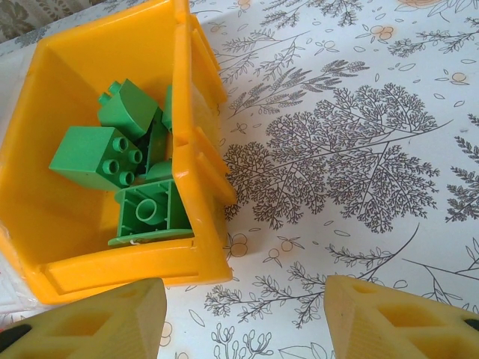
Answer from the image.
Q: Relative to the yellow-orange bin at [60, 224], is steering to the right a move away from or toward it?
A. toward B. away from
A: B. away from
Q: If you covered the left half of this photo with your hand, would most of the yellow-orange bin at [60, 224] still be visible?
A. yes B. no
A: B. no
